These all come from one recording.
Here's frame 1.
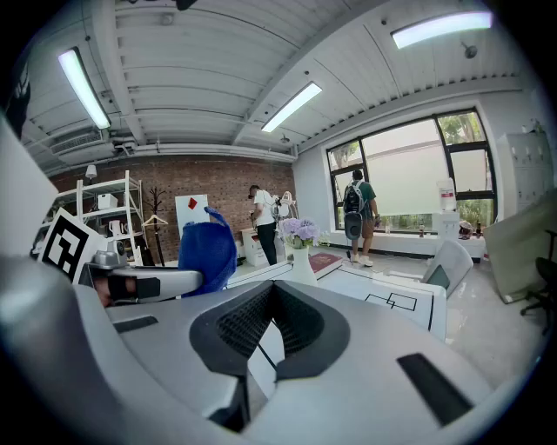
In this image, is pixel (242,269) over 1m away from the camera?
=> yes
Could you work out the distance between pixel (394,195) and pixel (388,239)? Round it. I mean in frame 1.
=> That's roughly 0.9m.
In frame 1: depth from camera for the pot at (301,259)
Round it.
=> About 0.4m from the camera.
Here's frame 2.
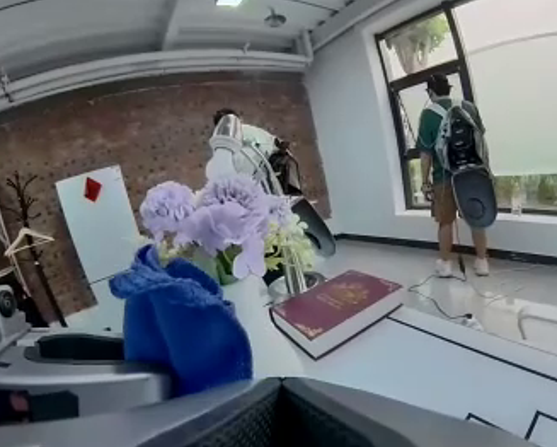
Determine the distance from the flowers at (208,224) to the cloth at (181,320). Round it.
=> It comes to 0.1m.
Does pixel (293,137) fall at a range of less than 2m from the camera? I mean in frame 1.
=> no
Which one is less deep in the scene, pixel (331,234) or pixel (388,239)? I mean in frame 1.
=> It looks like pixel (388,239) is nearer.
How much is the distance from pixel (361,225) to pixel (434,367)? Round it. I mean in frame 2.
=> They're about 3.4m apart.
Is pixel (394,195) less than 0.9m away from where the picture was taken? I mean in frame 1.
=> no
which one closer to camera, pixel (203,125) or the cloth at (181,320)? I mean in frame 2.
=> Closer: the cloth at (181,320)
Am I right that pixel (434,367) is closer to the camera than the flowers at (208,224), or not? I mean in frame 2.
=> no
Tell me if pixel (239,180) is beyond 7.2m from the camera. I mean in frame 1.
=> no
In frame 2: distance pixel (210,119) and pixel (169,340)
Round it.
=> Around 3.3m, point to point.
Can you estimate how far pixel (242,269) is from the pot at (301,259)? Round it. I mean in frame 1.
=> The distance is about 2.4m.
